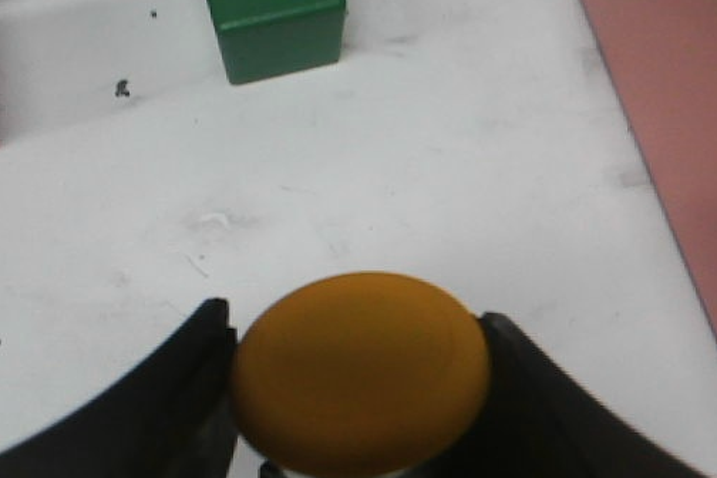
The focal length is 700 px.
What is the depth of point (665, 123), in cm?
27.2
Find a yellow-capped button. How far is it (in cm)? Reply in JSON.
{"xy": [359, 373], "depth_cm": 10.0}
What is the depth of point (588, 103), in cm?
30.6
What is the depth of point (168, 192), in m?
0.28
